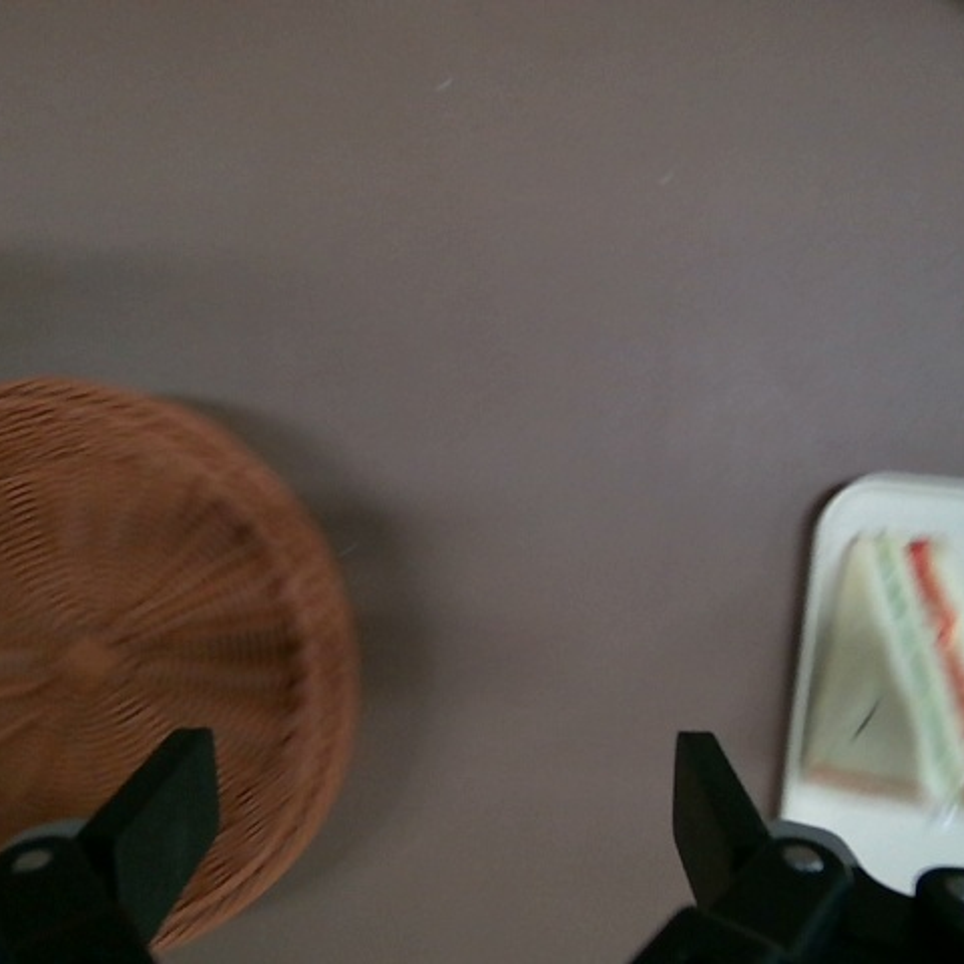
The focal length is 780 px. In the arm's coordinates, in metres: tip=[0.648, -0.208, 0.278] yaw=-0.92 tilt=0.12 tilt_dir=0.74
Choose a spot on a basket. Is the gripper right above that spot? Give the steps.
Basket: pixel (81, 641)
Going straight down, the gripper lands at: (490, 563)
Gap right in the picture ≈ -0.224 m
Gap up in the picture ≈ -0.038 m
Picture right, in the arm's axes = (cos(yaw), sin(yaw)) = (cos(-0.92), sin(-0.92)) = (0.606, -0.796)
Picture up, in the arm's axes = (-sin(yaw), cos(yaw)) = (0.796, 0.606)
Move = gap right * picture right + gap up * picture up = -0.224 * (0.606, -0.796) + (-0.038) * (0.796, 0.606) = (-0.166, 0.155) m
Target = tip + move = (0.648, -0.208) + (-0.166, 0.155) = (0.482, -0.053) m
Distance to move = sqrt((-0.166)^2 + 0.155^2) = 0.227 m
Lined up (within 0.02 m)? 0.227 >= 0.02, so no
